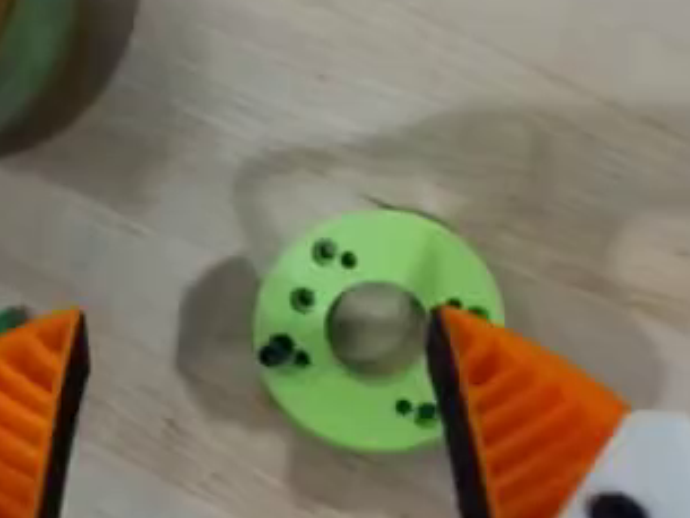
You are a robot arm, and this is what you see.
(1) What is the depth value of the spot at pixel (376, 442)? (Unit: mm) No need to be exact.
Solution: 297 millimeters
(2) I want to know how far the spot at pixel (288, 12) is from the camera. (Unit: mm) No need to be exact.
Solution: 312 millimeters
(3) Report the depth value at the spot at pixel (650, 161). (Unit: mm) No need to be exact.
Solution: 307 millimeters
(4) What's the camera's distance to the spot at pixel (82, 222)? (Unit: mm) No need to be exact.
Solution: 321 millimeters
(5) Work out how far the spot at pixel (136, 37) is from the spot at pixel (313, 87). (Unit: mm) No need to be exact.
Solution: 72 millimeters
